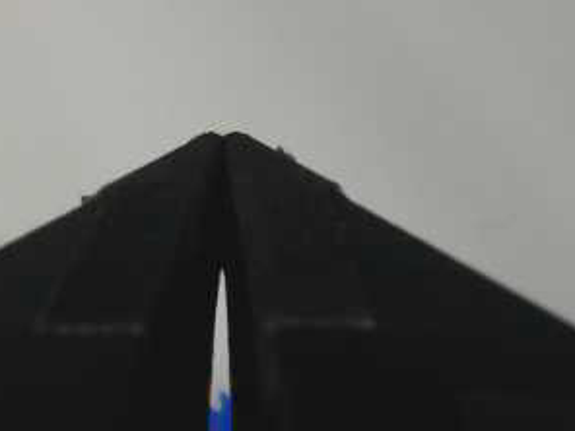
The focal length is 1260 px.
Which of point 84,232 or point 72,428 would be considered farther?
point 84,232

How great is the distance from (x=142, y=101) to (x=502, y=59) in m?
0.101

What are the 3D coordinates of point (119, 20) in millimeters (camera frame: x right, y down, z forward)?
(-50, -58, 374)

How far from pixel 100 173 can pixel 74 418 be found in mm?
277

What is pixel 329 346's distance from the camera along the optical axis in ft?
0.279

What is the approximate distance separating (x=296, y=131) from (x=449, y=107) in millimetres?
41

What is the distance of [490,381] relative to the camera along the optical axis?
3.22 inches

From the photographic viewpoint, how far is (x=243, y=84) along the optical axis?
0.352 m

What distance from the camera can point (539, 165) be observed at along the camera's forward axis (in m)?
0.320

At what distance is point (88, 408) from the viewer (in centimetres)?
7.6

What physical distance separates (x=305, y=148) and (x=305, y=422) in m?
0.263

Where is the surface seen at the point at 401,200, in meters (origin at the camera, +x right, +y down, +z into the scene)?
(0.029, -0.004, 0.323)

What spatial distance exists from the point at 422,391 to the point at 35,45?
314 millimetres

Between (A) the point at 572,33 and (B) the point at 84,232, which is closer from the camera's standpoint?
(B) the point at 84,232

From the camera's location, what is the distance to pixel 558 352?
0.086m

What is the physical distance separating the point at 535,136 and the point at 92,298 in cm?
24.6

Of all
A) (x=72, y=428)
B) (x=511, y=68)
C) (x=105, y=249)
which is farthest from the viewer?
(x=511, y=68)

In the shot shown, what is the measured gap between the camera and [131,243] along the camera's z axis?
10.4cm

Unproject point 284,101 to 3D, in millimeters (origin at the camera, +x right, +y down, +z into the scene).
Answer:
(-1, -31, 346)

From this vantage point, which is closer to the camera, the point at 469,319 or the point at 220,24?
the point at 469,319

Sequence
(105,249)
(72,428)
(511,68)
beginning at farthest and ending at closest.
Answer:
(511,68) → (105,249) → (72,428)

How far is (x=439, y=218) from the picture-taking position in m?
0.319

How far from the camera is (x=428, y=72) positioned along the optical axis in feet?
1.118
